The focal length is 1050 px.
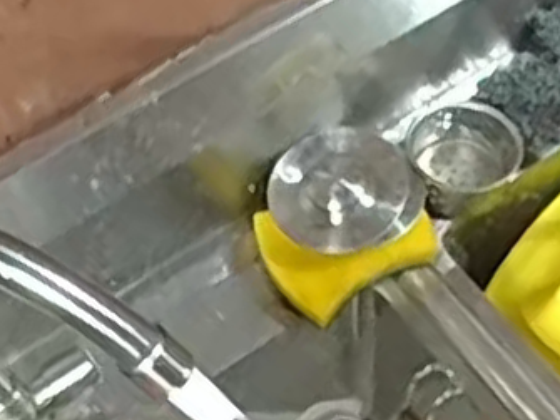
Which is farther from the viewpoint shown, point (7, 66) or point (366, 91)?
point (366, 91)

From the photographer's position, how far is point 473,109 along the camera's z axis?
2.281 ft

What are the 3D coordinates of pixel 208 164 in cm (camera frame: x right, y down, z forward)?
(-4.8, -3.0, 69.6)

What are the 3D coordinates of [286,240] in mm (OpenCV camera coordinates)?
(4, 18, 638)

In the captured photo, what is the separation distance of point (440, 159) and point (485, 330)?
13.1 cm

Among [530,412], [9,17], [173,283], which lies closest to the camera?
[9,17]

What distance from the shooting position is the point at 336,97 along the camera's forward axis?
27.90 inches

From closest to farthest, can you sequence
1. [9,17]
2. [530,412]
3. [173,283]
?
1. [9,17]
2. [530,412]
3. [173,283]

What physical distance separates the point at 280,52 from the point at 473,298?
19.5 centimetres

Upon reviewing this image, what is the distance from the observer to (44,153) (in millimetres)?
572

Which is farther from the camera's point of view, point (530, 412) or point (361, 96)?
point (361, 96)

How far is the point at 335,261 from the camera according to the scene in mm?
643

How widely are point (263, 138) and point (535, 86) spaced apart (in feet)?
0.623

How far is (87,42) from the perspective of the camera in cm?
59.4

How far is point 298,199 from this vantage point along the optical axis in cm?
64.8

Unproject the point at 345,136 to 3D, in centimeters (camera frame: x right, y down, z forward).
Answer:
(4.0, -4.6, 64.9)

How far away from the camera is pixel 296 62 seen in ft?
2.047

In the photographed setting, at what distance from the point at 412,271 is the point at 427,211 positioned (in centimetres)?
4.2

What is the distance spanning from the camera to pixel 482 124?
0.700 metres

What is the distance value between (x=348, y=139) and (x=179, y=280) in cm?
14.3

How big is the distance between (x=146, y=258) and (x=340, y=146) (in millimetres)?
145

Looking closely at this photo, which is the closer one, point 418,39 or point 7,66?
point 7,66

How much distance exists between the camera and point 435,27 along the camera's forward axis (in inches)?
27.80
